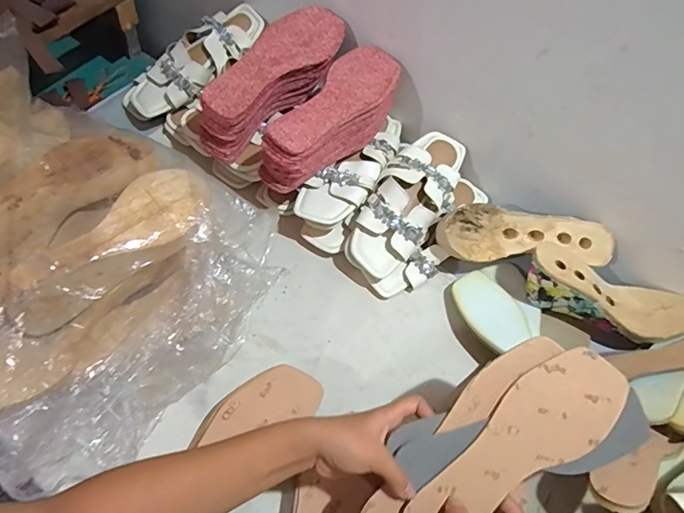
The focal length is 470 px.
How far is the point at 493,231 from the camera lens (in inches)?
26.76

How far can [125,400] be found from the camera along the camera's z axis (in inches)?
16.49

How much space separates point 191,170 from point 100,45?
2.653 feet

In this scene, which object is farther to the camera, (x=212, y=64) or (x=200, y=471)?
(x=212, y=64)

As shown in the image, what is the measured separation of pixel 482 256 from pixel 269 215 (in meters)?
0.314

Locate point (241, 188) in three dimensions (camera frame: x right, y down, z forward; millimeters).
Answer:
(-158, -105, 722)

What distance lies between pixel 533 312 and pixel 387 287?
200 mm

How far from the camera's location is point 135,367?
0.441 m

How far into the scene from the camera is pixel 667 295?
675mm

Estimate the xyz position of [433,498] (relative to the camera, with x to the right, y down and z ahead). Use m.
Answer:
(0.079, 0.212, 0.410)

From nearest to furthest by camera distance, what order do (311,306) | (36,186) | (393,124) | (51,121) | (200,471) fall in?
(200,471) < (36,186) < (51,121) < (311,306) < (393,124)

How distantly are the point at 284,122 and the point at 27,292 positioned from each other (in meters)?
0.349

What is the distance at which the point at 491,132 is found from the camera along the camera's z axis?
0.682 m

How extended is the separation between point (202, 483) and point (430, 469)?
198mm

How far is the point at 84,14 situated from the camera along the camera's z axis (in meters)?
0.837

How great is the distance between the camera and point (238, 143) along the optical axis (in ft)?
2.170

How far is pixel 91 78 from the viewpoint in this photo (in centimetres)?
96.5

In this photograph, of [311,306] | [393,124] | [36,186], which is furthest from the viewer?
[393,124]

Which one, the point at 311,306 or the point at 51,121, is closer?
the point at 51,121

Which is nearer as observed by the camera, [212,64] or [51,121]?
[51,121]

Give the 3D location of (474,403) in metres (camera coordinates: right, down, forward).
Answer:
(0.119, 0.134, 0.433)

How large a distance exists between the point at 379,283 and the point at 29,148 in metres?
0.449

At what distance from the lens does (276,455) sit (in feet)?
1.238
